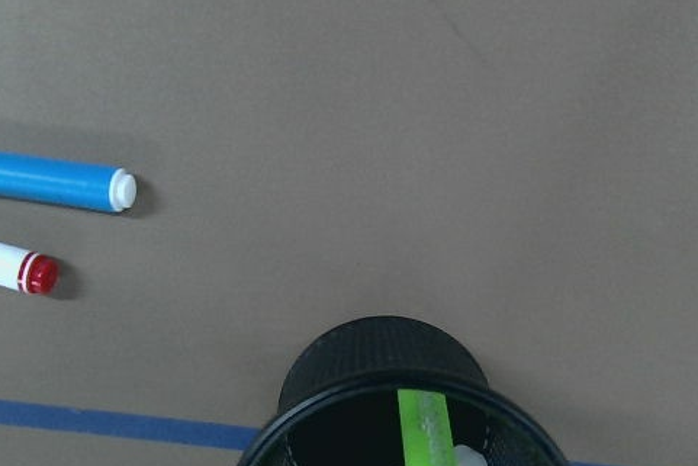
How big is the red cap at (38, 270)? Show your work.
Actual size ≈ 1.4 cm
Opposite edges: (38, 254), (38, 293)
Size in pixels = 293 − 254 = 39 px
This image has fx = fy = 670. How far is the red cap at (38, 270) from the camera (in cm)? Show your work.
Depth = focal length × actual size ÷ size in pixels = 670 × 1.4 ÷ 39 = 24.1 cm
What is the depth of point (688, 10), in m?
0.224
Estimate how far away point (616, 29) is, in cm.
22.7
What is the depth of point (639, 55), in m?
0.228
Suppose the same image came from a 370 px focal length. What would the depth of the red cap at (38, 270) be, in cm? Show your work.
Depth = focal length × actual size ÷ size in pixels = 370 × 1.4 ÷ 39 = 13.3 cm
